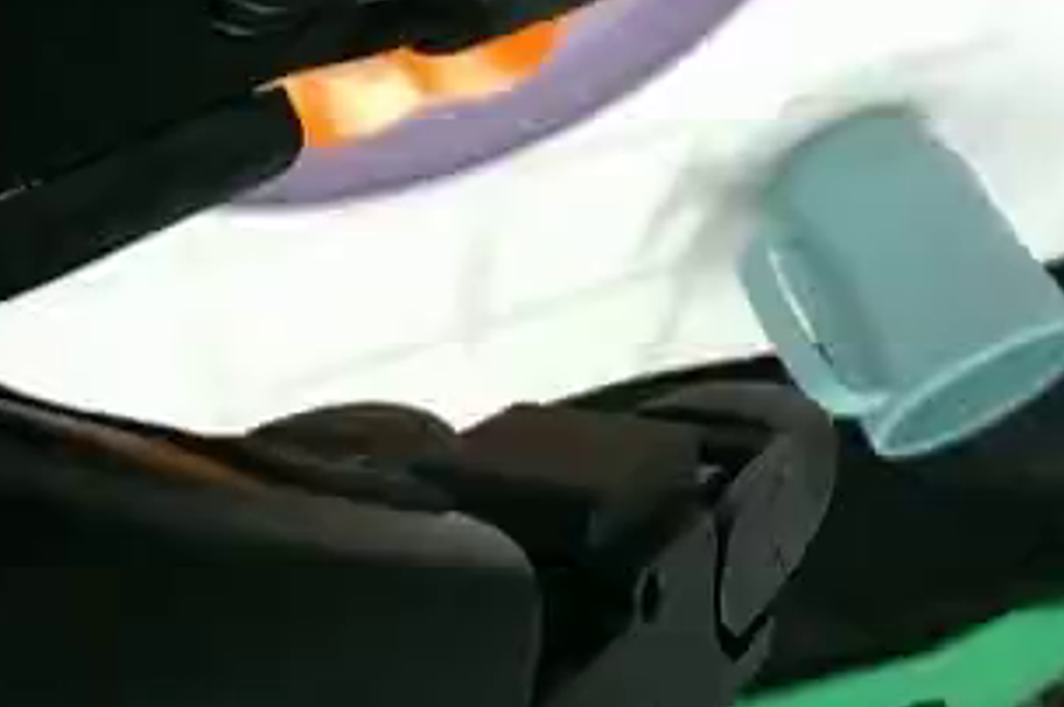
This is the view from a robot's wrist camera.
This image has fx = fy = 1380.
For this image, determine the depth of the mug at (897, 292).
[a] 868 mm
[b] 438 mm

b

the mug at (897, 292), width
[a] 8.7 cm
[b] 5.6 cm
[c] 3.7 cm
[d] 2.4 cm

a

